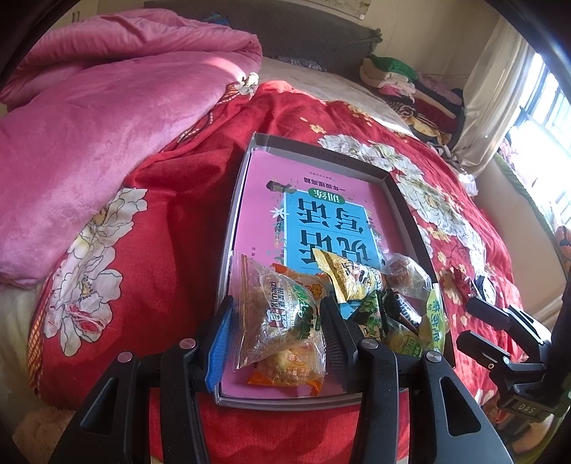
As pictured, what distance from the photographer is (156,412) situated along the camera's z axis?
0.102 meters

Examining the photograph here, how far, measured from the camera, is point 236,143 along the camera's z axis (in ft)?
0.907

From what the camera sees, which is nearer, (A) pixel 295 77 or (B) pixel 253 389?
(B) pixel 253 389

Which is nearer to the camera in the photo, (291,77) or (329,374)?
(329,374)

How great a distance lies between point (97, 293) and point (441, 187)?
70.2 centimetres

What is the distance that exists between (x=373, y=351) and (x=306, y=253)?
146 mm

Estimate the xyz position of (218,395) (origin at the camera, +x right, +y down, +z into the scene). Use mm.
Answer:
(-39, 94, 110)

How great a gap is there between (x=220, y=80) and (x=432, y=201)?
521 millimetres

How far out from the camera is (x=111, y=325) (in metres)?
0.129

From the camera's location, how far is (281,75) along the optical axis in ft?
2.557

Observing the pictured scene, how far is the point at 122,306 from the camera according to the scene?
0.142 meters

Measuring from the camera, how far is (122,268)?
0.161 meters

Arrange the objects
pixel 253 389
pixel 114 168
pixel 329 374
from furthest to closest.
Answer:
pixel 114 168
pixel 329 374
pixel 253 389

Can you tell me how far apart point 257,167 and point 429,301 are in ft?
0.787

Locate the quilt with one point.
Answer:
(107, 118)

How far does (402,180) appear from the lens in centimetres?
37.8

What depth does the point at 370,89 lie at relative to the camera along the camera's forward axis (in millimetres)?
1324

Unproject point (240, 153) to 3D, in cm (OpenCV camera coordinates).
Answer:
(-5.3, -11.8, 26.5)

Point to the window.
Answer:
(542, 104)
